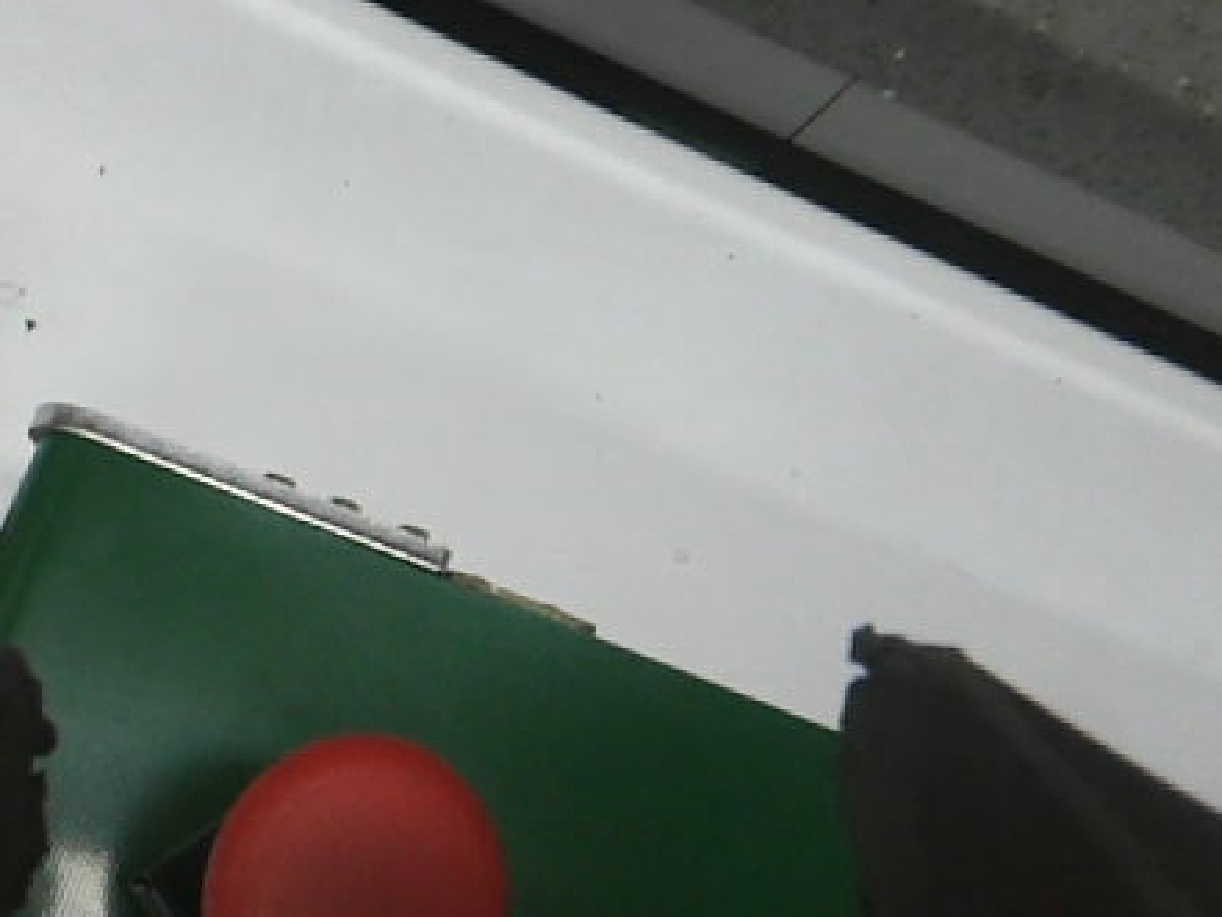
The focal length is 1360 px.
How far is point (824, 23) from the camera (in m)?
0.328
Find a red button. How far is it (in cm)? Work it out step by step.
Position in the image: (358, 874)
Opposite edges: (203, 901), (508, 901)
Apparent span = 508 − 203 = 305 px
True span ≈ 4.0 cm
Depth = focal length × true span / apparent span = 1360 × 4.0 / 305 = 17.8 cm
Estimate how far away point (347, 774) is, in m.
0.181
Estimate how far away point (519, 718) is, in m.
0.255
